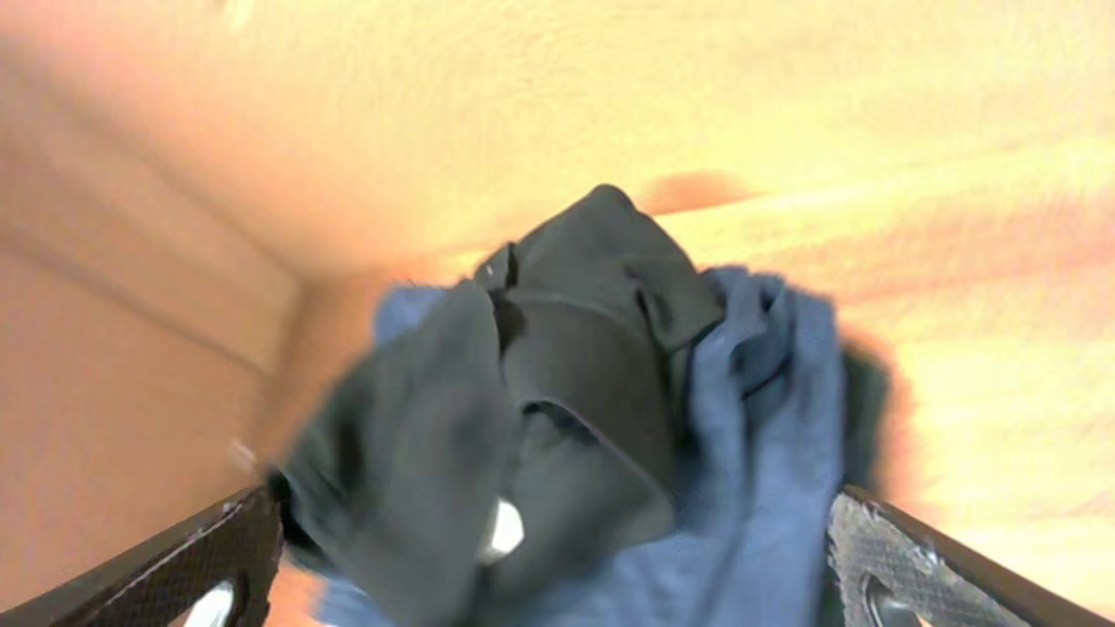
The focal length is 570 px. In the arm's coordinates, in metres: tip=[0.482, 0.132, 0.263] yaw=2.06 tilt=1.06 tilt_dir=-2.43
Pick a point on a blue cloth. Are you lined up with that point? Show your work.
Blue cloth: pixel (729, 573)
Spot straight below the gripper: (705, 604)
Offset right in the image ≈ 0.011 m
Offset up in the image ≈ 0.011 m
Image right, in the arm's axes = (cos(yaw), sin(yaw)) = (cos(2.06), sin(2.06)) = (-0.470, 0.883)
Image up, in the arm's axes = (-sin(yaw), cos(yaw)) = (-0.883, -0.470)
Move = offset right × image right + offset up × image up = 0.011 × (-0.470, 0.883) + 0.011 × (-0.883, -0.470) = (-0.015, 0.005) m
New position = tip + move = (0.482, 0.132) + (-0.015, 0.005) = (0.467, 0.137) m
Length of the move = √((-0.015)² + 0.005²) = 0.016 m
Lined up (within 0.02 m)? 0.016 < 0.02, so yes
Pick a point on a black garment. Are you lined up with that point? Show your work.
Black garment: pixel (605, 295)
Spot straight below the gripper: (705, 604)
Offset right in the image ≈ -0.023 m
Offset up in the image ≈ 0.127 m
Image right, in the arm's axes = (cos(yaw), sin(yaw)) = (cos(2.06), sin(2.06)) = (-0.470, 0.883)
Image up, in the arm's axes = (-sin(yaw), cos(yaw)) = (-0.883, -0.470)
Move = offset right × image right + offset up × image up = -0.023 × (-0.470, 0.883) + 0.127 × (-0.883, -0.470) = (-0.101, -0.080) m
New position = tip + move = (0.482, 0.132) + (-0.101, -0.080) = (0.381, 0.052) m
Length of the move = √((-0.101)² + (-0.080)²) = 0.129 m
Lined up (within 0.02 m)? 0.129 ≥ 0.02, so no
